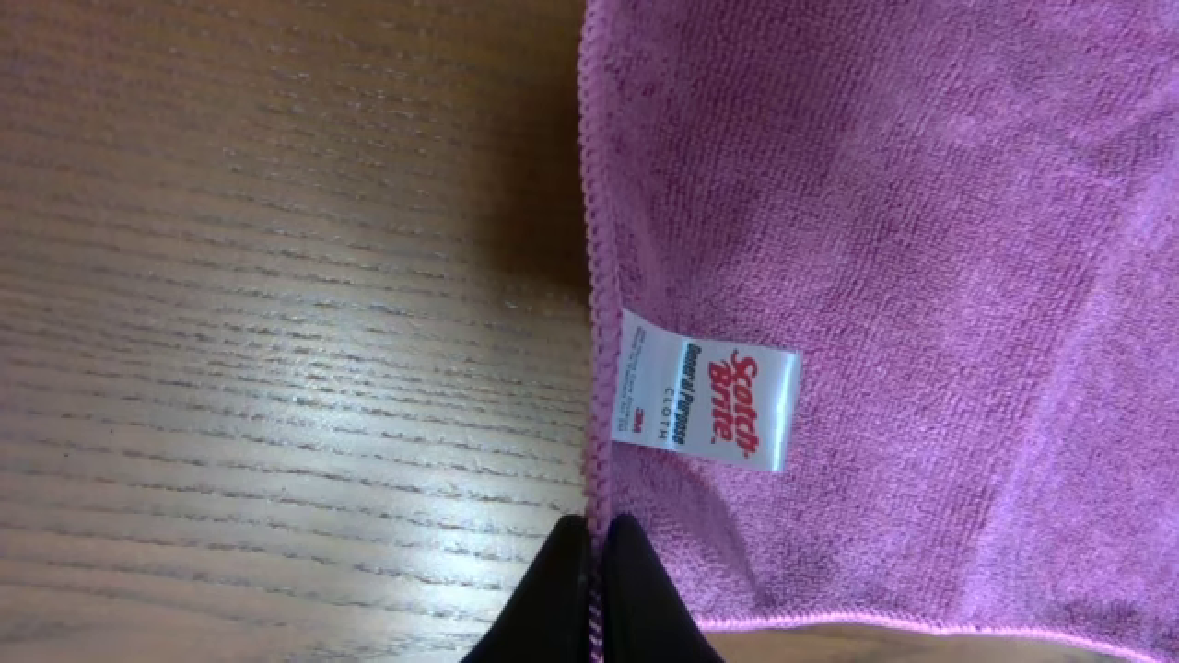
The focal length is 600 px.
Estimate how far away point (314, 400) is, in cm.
13.3
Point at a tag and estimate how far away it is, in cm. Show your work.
Location: (706, 395)
Edges: (690, 454), (713, 342)
Apparent size = sqrt((713 - 690)**2 + (454 - 342)**2) = 114 px
True size ~ 2.6 cm
Depth = focal length * true size / apparent size = 600 * 2.6 / 114 = 13.7 cm
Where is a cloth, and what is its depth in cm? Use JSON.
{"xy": [881, 168], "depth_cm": 13.2}
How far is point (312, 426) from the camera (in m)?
0.134
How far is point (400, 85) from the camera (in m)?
0.119
